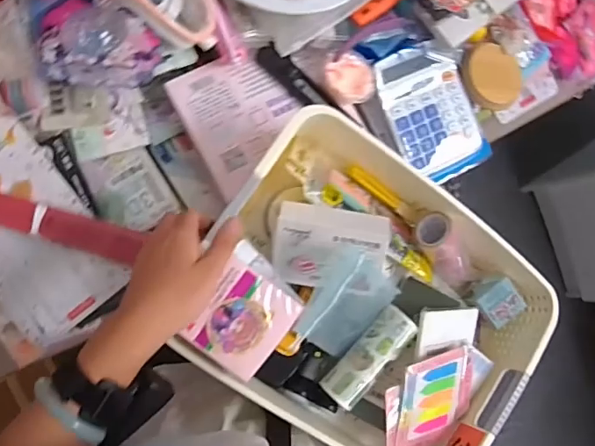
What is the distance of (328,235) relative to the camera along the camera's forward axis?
488mm

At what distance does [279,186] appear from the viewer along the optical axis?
55.0cm

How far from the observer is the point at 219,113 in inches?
22.10

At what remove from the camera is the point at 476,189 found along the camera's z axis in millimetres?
1398

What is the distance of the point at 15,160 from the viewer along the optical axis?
51.5 centimetres

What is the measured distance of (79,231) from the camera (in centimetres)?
51.3

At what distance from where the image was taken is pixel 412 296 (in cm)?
54.0

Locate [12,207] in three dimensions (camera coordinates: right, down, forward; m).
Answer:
(-0.289, -0.018, 0.498)

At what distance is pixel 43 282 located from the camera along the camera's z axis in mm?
510

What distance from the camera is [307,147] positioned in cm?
55.5
